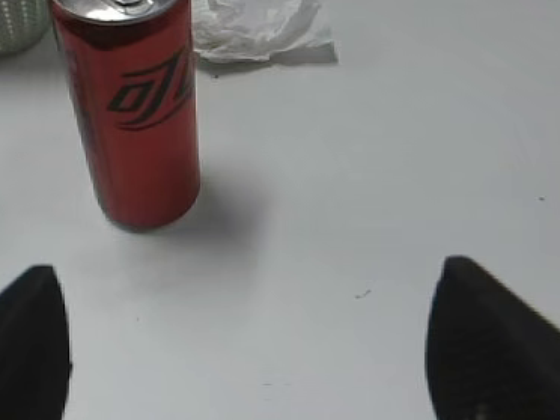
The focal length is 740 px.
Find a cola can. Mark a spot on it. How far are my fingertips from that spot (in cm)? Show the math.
Where the fingertips would meet: pixel (253, 323), depth: about 12.1 cm
Cola can: pixel (127, 91), depth: about 30.0 cm
Ahead = object depth - fingertip depth = 30.0 - 12.1 = 17.9 cm
Right of the fingertips: about -5.3 cm
Down from the fingertips: about -5.7 cm
Straight-line distance = sqrt(ahead^2 + right^2 + down^2) = sqrt(17.9^2 + (-5.3)^2 + (-5.7)^2) = 19.5 cm
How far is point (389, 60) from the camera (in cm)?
46.8
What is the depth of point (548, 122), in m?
0.437
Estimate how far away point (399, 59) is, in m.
0.469
